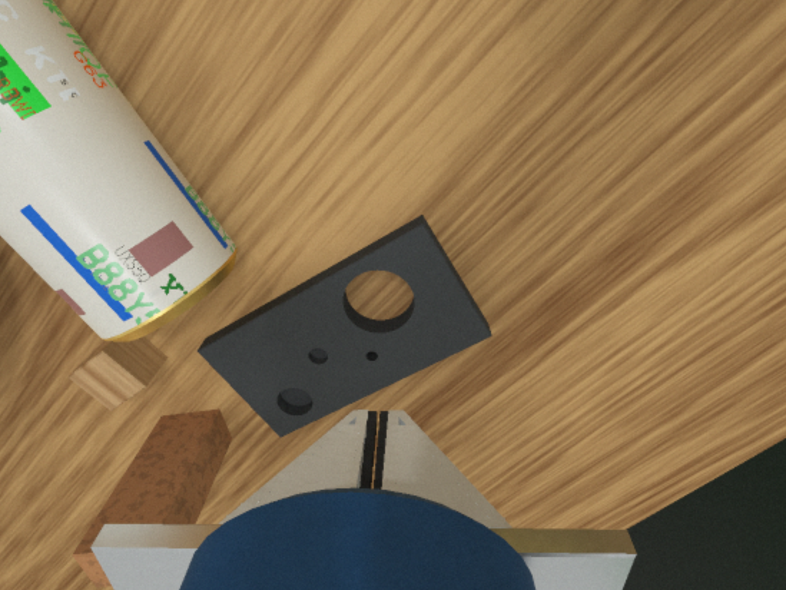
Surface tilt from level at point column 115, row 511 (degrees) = 90
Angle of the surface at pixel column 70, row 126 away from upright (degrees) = 38
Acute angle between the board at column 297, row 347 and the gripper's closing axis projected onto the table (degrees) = 31
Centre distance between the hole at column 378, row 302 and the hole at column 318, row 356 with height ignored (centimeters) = 4
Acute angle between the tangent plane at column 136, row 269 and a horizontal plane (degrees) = 27
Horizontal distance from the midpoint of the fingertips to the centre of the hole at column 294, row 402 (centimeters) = 6
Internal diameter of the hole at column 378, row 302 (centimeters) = 3
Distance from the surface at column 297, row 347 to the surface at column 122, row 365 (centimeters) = 7
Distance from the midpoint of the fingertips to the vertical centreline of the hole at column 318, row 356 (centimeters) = 4
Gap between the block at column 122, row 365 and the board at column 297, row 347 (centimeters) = 2
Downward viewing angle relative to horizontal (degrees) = 62
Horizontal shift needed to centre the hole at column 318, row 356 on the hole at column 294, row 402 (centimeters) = 3
